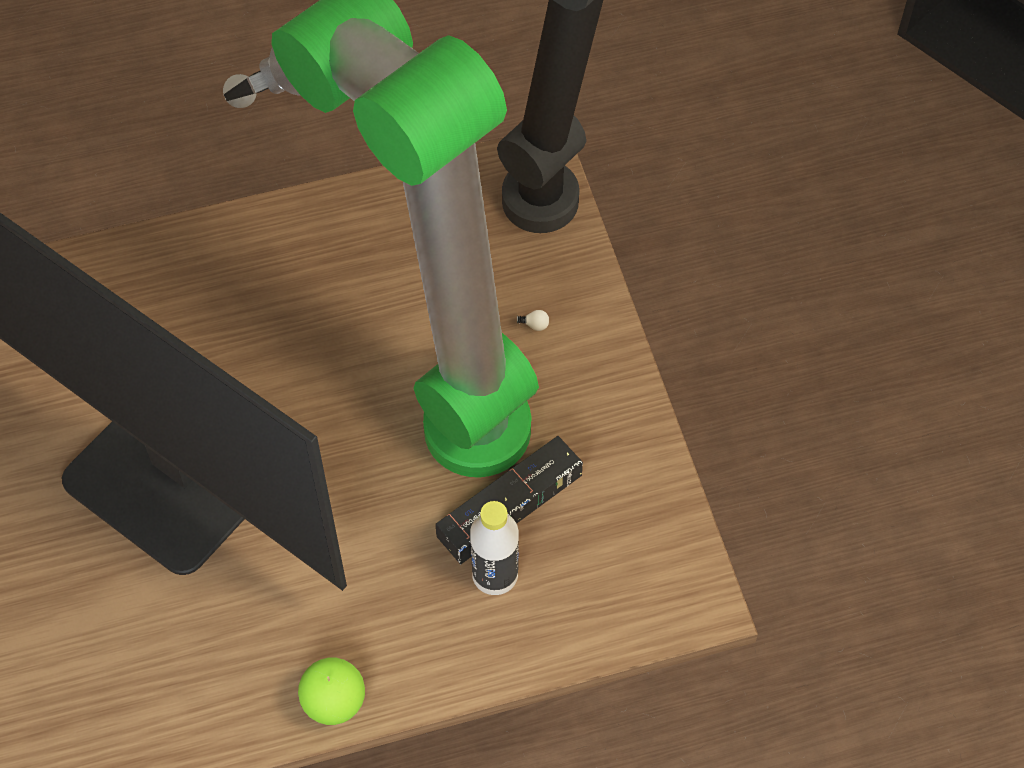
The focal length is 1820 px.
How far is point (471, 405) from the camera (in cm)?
213.0
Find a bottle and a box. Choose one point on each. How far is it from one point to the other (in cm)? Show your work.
Bottle: at (494, 550), depth ≈ 206.9 cm
Box: at (514, 493), depth ≈ 219.9 cm
Offset across the image ≈ 6.1 cm
Depth offset = 219.9 - 206.9 = 13.0 cm
Distance = √(offset across the image² + depth offset²) = √(6.1² + 13.0²) = 14.4 cm
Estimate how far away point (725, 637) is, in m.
2.15
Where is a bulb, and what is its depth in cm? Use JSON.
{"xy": [535, 320], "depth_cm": 233.6}
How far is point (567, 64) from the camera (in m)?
2.12
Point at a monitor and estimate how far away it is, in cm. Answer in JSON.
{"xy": [166, 417], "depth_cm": 201.8}
